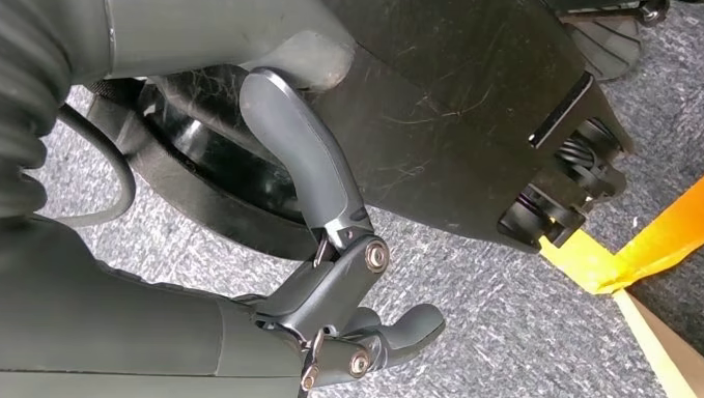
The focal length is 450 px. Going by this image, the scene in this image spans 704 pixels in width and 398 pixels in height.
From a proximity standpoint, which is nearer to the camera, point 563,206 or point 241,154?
point 241,154

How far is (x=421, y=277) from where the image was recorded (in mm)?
704

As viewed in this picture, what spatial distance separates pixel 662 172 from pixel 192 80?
0.626 m

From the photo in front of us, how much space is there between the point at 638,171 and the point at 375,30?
0.582 metres

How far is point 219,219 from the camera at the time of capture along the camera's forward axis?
0.162 m

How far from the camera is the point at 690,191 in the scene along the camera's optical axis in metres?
0.556

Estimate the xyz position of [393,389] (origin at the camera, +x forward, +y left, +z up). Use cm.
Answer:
(70.8, -6.8, -30.9)

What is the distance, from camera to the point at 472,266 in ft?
2.213

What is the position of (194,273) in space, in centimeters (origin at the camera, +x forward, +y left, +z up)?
(88.3, 31.3, -14.8)

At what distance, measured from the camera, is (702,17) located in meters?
0.561

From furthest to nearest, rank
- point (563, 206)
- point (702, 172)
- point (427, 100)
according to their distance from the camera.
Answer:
1. point (702, 172)
2. point (563, 206)
3. point (427, 100)

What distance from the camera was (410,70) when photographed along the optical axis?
14.1cm

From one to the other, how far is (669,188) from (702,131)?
0.259 ft

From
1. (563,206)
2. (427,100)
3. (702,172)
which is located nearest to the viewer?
(427,100)

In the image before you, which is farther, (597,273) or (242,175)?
(597,273)

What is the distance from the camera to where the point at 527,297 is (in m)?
0.640

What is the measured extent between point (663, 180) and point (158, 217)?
87.7 centimetres

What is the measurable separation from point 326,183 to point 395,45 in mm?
51

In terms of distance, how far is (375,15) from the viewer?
0.127 m

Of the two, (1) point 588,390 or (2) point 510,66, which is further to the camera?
(1) point 588,390

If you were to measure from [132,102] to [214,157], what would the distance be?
1.56 inches

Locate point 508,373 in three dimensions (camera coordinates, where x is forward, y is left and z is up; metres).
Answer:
(0.642, -0.231, -0.258)

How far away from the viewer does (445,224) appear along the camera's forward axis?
0.632 feet
